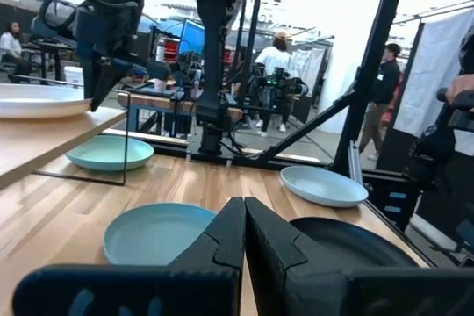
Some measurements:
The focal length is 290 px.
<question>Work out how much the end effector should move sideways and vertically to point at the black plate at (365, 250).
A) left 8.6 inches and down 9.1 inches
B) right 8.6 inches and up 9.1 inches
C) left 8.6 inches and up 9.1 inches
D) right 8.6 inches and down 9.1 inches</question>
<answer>D) right 8.6 inches and down 9.1 inches</answer>
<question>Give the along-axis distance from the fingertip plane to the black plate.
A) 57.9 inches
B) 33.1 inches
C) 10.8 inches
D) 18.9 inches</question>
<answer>C) 10.8 inches</answer>
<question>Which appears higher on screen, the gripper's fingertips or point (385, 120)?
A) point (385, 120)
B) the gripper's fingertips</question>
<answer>A) point (385, 120)</answer>
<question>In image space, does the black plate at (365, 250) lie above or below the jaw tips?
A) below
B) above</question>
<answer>A) below</answer>
